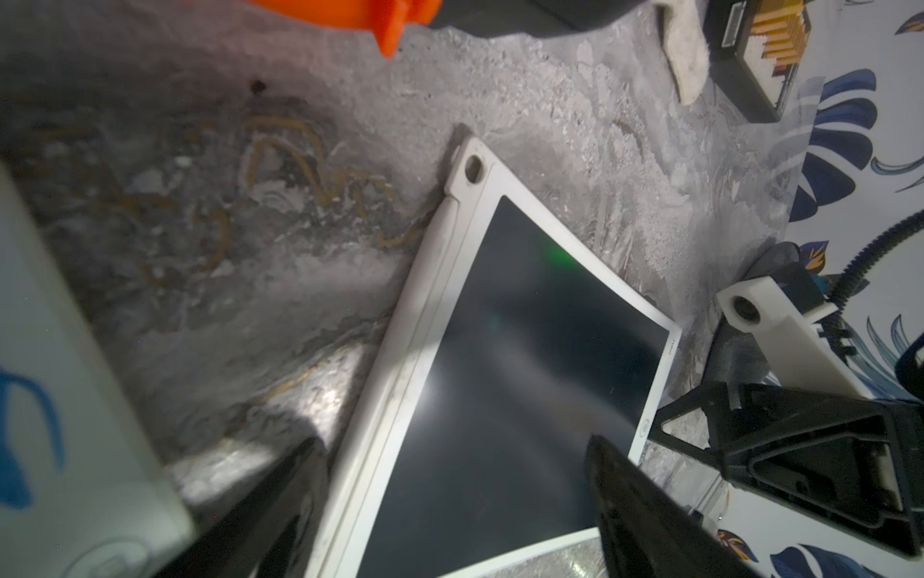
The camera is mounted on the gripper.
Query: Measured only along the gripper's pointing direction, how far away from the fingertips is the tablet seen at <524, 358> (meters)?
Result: About 0.042 meters
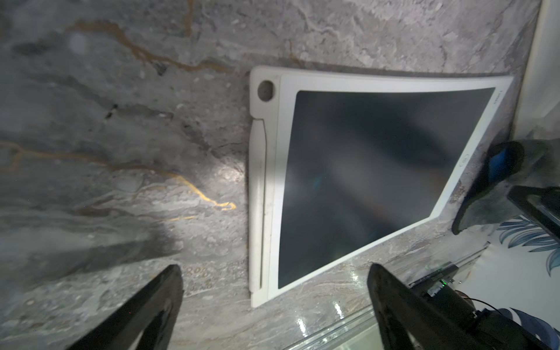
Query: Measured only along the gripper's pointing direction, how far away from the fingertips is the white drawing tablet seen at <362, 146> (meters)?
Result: About 0.061 meters
